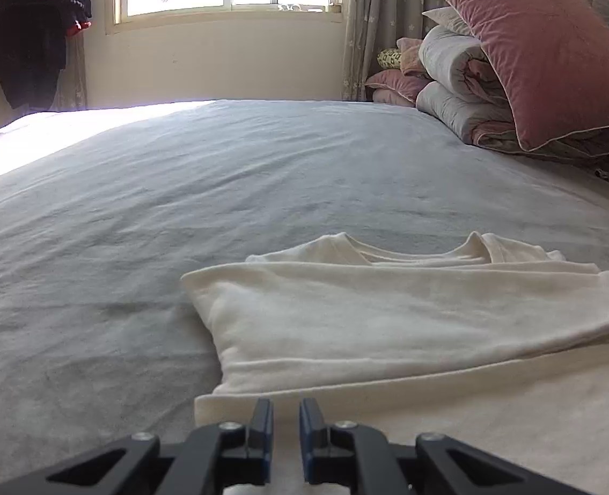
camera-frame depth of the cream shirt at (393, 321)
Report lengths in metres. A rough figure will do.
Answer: 0.23
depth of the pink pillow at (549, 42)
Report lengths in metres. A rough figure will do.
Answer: 0.65
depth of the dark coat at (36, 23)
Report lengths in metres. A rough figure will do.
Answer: 1.55
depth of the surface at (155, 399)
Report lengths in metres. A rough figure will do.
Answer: 0.18
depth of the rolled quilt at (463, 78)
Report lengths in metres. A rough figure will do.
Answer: 0.87
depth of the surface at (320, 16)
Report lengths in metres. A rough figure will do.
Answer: 2.15
